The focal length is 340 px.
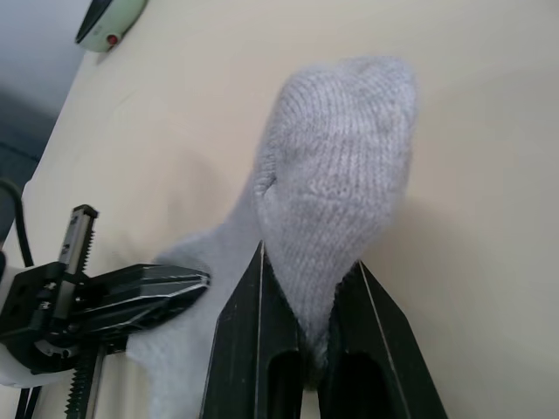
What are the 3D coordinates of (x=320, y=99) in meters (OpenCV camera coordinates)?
(0.008, -0.020, 0.066)

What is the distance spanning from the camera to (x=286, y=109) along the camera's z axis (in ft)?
0.227

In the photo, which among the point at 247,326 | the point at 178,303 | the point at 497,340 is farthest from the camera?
the point at 178,303

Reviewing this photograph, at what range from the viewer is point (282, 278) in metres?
0.064

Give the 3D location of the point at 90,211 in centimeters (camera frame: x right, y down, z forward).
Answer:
(-11.4, 0.3, 20.6)

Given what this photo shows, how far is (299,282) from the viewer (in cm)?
6.2

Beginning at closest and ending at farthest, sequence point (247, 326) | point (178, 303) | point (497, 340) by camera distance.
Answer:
point (247, 326), point (497, 340), point (178, 303)

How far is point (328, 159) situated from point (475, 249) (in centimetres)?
6.7

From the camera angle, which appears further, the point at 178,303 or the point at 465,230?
the point at 178,303

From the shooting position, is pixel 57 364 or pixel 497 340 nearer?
pixel 497 340

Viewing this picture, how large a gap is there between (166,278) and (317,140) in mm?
127

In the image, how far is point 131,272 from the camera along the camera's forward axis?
0.570ft

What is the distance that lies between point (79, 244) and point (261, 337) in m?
0.171

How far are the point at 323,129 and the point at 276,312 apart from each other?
34mm

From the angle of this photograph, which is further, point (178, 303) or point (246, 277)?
point (178, 303)

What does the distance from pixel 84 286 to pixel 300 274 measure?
6.33 inches

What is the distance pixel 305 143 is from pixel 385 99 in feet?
0.055

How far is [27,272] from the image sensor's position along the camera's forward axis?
6.91 inches

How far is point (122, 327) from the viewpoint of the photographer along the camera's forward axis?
0.166 meters

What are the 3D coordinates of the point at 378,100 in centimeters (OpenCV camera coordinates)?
(1.8, -2.0, 6.3)

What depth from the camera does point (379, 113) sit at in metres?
0.062

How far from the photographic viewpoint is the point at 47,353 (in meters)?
0.166

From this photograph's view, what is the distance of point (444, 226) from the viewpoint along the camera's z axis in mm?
106
